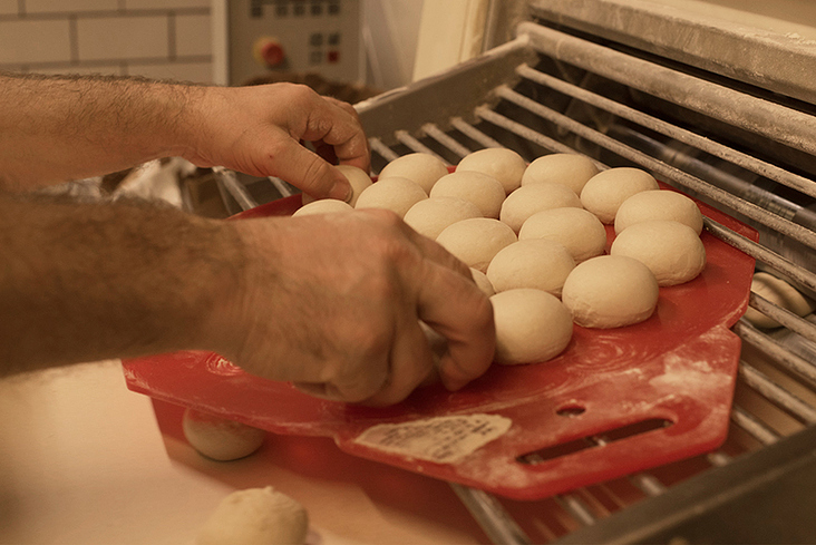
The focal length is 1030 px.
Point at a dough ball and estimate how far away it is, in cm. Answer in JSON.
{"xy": [610, 292], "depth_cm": 67.6}
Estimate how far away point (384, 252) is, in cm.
56.7
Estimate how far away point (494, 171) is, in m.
0.862
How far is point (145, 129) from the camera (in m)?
0.846
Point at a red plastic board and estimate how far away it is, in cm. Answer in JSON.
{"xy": [530, 396], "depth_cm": 62.6}
